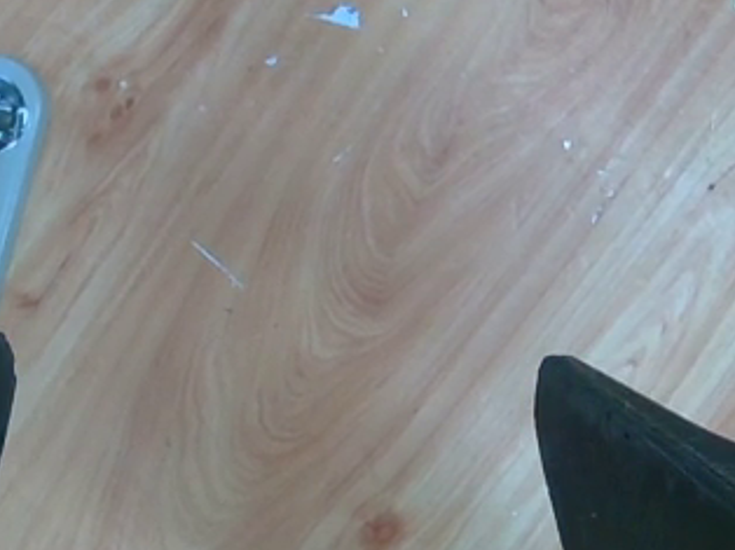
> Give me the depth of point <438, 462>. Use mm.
309
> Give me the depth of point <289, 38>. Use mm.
308
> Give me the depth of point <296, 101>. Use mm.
308
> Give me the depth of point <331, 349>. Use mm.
307
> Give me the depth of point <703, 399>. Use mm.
314
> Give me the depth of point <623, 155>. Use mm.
313
